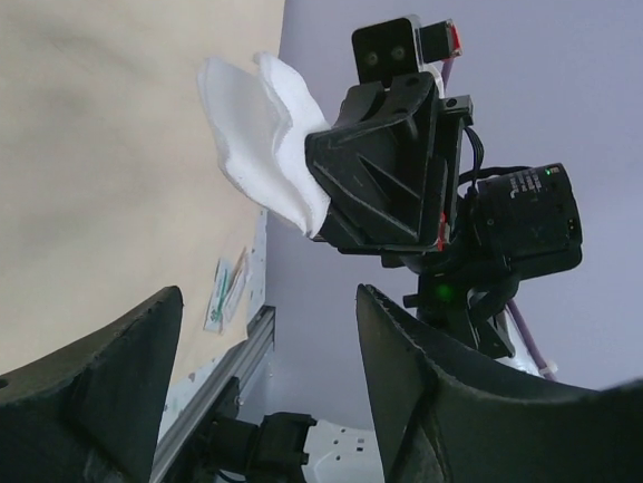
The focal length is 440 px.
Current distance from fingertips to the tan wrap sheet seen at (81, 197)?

22.2 centimeters

